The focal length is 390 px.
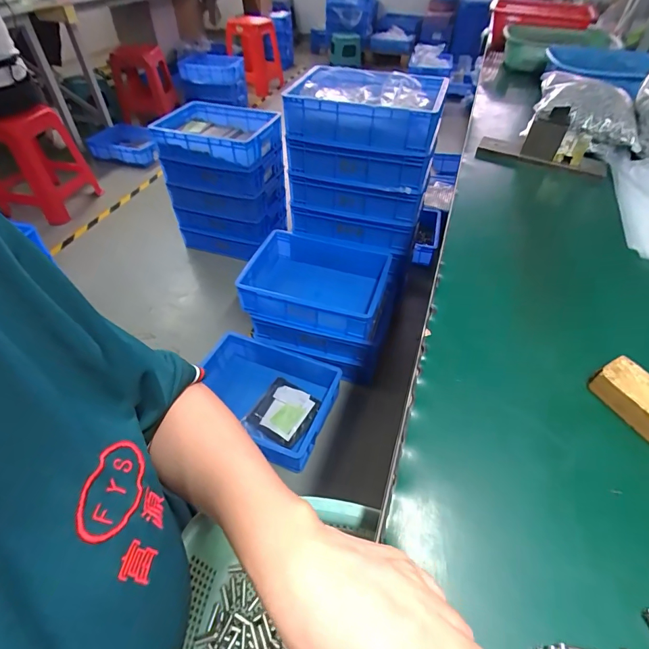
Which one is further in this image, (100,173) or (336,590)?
(100,173)

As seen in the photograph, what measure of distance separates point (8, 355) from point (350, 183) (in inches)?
40.93

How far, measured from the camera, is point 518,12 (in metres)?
1.086

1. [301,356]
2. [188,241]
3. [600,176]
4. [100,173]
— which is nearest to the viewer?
[600,176]

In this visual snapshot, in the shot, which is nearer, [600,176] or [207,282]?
[600,176]

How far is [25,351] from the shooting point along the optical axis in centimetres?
18.3

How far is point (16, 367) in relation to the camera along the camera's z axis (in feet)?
0.584

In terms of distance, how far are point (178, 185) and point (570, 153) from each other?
1.322 m

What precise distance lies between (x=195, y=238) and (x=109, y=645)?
5.466 ft

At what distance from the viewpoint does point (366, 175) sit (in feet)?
3.556

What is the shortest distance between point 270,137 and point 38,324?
1389 mm

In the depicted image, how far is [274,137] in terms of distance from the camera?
1421 mm

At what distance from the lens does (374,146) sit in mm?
1015

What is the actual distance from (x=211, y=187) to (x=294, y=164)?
1.577 ft

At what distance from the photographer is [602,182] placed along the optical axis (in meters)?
0.631

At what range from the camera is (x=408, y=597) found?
19.7 centimetres

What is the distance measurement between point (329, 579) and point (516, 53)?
3.989 ft

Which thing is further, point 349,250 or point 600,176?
point 349,250

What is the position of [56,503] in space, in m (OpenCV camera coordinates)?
(-0.119, 0.080, 0.172)

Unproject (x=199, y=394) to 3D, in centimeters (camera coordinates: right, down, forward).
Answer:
(-10.6, 6.0, 32.9)

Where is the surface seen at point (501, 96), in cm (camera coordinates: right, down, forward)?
(46.5, -59.7, 101.1)

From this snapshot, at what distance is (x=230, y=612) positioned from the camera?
13.83 inches

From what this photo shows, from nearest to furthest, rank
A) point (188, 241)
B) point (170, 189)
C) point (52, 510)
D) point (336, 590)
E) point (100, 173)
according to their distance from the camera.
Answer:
point (52, 510) < point (336, 590) < point (170, 189) < point (188, 241) < point (100, 173)
